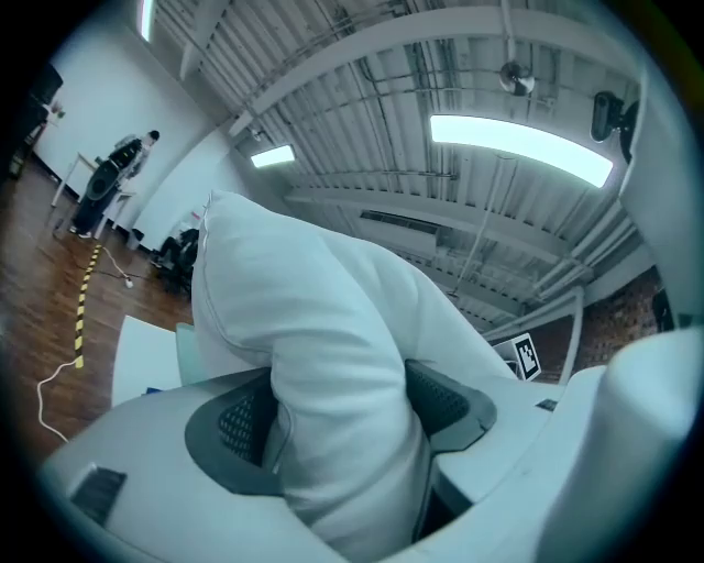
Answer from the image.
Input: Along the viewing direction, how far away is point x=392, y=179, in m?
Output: About 2.11 metres from the camera.
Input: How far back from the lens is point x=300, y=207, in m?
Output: About 4.22 metres from the camera.
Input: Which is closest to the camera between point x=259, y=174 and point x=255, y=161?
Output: Point x=255, y=161, it seems.
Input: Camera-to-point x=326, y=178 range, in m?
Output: 2.82 metres from the camera.
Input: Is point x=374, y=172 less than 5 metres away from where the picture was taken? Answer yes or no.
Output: yes
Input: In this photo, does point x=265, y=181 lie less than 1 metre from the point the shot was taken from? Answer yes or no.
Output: no
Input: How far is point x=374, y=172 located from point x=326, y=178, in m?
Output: I'd say 1.11 metres.
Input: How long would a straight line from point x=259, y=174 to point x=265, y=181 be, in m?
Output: Looks like 0.23 metres.
